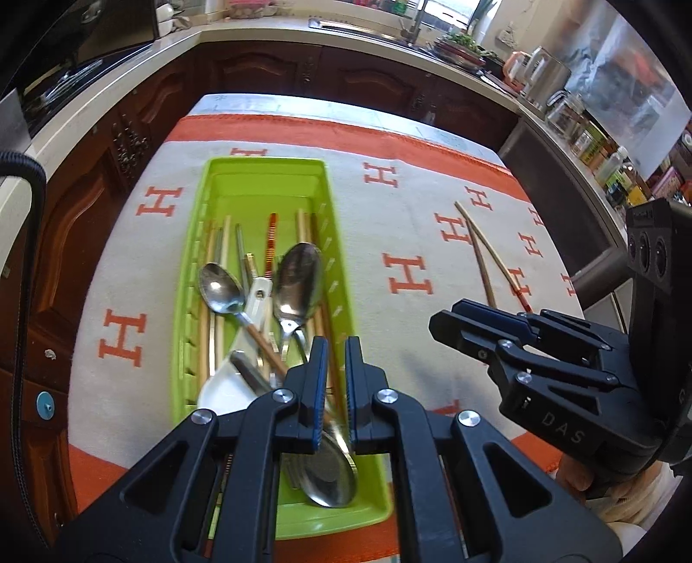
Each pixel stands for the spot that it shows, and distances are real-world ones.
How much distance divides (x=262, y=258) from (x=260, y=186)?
0.08m

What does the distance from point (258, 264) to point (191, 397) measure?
124 mm

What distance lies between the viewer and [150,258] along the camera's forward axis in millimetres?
200

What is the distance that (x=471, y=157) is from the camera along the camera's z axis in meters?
0.46

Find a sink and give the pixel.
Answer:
[381, 32]

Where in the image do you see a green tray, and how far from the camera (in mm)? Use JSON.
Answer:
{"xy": [264, 163], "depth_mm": 237}

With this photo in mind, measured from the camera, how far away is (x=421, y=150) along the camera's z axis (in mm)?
403

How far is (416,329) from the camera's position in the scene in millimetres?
229

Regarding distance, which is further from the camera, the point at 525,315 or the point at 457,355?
the point at 457,355

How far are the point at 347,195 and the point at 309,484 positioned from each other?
0.28 m

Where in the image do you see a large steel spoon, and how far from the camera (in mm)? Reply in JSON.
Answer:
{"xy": [299, 277], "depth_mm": 196}

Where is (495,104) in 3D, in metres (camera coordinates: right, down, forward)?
(0.557, -0.595, 0.685)

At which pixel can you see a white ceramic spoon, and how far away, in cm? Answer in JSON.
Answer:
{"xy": [225, 385], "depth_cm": 15.0}

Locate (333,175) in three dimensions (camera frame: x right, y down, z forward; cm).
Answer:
(-0.7, -11.8, 31.1)

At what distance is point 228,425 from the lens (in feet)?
0.22

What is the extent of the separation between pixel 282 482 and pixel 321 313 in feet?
0.44

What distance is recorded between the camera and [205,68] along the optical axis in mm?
524

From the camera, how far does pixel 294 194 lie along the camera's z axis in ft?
0.88

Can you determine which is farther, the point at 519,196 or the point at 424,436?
the point at 519,196

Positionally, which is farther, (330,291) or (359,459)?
(330,291)

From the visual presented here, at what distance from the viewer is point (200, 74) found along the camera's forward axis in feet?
1.75
